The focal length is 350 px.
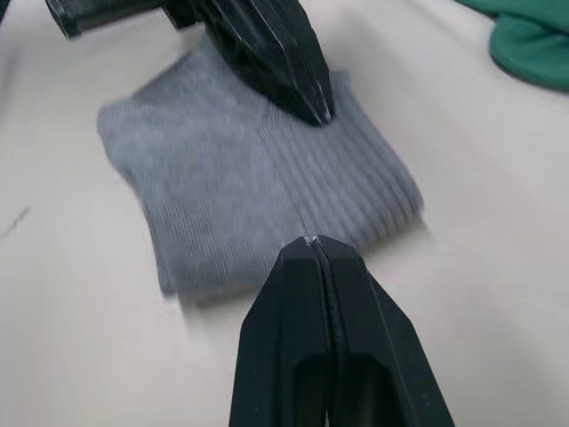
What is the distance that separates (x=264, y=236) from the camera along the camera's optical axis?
0.383ft

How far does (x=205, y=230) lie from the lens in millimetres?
119

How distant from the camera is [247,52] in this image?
0.134 meters

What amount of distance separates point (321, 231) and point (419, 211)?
36 mm

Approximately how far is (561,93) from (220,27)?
15.3cm

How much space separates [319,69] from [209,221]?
0.069 meters

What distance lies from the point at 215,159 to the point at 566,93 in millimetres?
159

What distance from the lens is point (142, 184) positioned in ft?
0.441

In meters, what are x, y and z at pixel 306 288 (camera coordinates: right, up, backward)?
(0.004, -0.015, -0.069)

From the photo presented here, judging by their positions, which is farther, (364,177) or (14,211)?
(14,211)

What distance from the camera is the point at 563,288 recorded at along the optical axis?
0.106 m

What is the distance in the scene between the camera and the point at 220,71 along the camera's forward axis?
0.161 metres

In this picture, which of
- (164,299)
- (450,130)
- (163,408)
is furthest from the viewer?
(450,130)

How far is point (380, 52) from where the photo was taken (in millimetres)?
185

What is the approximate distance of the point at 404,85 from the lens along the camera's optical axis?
0.550 feet

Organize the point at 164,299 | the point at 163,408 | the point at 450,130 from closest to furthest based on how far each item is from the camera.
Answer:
the point at 163,408 → the point at 164,299 → the point at 450,130

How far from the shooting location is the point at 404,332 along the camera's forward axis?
0.064m

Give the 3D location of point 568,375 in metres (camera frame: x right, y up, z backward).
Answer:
(0.077, -0.044, -0.093)

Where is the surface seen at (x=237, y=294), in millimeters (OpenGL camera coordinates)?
(-15, -26, -113)

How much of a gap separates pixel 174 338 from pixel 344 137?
0.093m

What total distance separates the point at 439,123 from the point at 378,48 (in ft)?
0.209

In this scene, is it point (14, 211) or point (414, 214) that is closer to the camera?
point (414, 214)

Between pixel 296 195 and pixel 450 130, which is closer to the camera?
pixel 296 195
